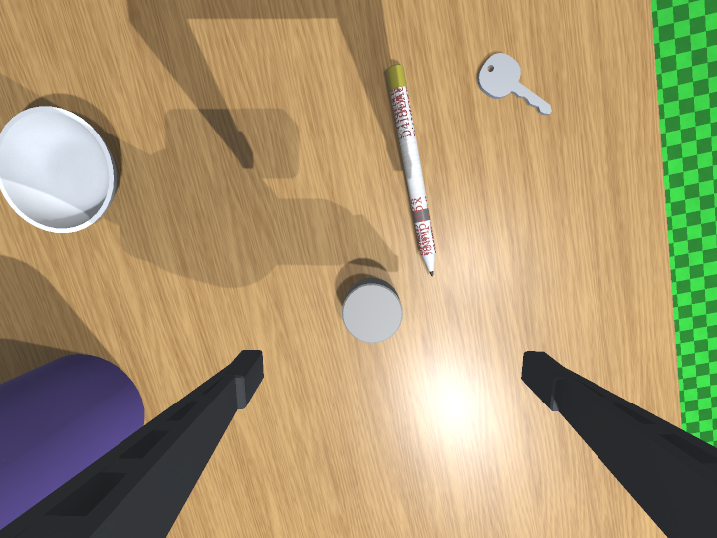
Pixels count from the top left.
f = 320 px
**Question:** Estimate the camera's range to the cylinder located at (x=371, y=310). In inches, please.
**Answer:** 8

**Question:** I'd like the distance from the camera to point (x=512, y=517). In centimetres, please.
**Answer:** 25

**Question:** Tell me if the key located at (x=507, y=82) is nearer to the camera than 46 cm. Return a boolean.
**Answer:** True

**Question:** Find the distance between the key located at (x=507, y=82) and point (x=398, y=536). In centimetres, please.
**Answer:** 34

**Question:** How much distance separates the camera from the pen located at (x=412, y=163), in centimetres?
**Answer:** 20

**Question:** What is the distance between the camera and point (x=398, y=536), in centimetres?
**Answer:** 26

